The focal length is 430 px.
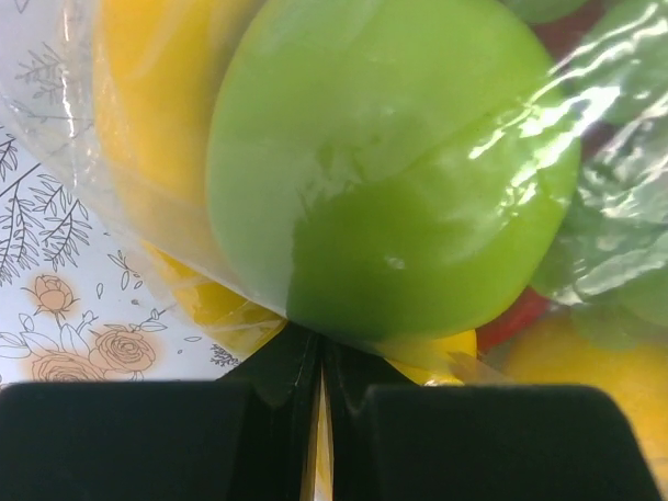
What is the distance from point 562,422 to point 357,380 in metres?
0.049

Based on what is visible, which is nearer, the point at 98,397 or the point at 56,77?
the point at 98,397

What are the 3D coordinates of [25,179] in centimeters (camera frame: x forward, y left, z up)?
(15.1, 11.1, 2.6)

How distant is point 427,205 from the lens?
0.318 feet

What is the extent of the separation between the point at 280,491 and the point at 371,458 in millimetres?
29

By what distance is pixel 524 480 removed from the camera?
0.093 feet

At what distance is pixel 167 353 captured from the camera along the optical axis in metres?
0.194

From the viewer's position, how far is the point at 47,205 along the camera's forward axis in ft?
0.514

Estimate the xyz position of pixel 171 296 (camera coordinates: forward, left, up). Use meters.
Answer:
(0.176, 0.067, -0.019)

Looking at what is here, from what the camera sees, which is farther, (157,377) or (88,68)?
(157,377)

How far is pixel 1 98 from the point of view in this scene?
0.448ft

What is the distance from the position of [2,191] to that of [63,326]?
65mm

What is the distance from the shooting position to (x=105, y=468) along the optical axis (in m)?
0.028

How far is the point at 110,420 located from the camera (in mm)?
30

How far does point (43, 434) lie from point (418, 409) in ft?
0.088

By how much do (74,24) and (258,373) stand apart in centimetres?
11.8

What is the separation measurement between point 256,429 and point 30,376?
0.747ft

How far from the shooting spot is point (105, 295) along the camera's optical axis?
17.8cm

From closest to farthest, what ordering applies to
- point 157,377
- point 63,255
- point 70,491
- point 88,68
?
1. point 70,491
2. point 88,68
3. point 63,255
4. point 157,377

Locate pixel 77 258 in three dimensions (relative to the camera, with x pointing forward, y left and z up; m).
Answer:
(0.169, 0.103, -0.003)

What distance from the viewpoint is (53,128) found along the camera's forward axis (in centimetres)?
14.1

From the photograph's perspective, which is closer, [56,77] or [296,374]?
[296,374]

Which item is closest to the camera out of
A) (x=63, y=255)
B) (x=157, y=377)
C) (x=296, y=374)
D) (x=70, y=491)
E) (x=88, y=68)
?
(x=70, y=491)
